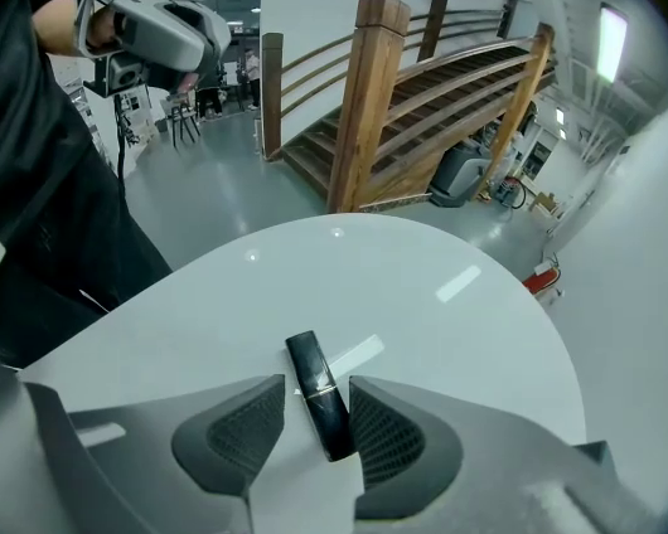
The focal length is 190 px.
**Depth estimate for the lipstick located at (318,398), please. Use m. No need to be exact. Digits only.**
0.09

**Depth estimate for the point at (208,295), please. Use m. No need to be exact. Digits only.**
0.13

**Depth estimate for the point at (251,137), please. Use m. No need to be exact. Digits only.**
2.39

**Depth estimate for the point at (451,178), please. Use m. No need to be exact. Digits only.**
1.65

